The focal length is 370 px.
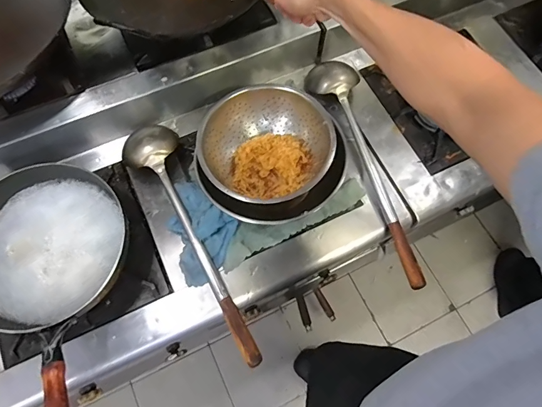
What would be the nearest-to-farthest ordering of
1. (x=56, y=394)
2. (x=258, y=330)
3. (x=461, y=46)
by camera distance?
(x=461, y=46)
(x=56, y=394)
(x=258, y=330)

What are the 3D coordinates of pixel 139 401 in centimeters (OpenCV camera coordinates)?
(-46.5, 70.0, 132.4)

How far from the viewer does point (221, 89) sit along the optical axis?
84.4 cm

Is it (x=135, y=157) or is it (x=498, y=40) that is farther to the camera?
(x=498, y=40)

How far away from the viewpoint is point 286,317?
1455 mm

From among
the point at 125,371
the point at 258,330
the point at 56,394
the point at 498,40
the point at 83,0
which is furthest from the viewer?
the point at 258,330

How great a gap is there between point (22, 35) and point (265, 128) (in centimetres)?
54.7

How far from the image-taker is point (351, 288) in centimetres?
147.7

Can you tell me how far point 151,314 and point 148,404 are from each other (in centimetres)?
36.4

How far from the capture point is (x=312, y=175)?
28.06 inches

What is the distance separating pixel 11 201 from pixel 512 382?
782mm

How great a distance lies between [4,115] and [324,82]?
630 mm

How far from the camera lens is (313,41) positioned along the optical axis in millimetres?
858

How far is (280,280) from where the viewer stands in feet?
2.348

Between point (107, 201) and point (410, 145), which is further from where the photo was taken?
point (410, 145)

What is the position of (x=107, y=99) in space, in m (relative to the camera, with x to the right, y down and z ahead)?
(-0.314, -0.201, 0.722)

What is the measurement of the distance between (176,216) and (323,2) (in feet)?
1.484

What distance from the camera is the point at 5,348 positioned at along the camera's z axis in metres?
0.653

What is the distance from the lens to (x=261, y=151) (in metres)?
0.754

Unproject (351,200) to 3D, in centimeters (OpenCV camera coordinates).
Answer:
(16.2, -0.6, 75.6)

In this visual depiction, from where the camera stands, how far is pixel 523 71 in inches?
35.55

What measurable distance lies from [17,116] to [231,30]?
0.439 metres

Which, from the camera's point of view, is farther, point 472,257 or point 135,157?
point 472,257
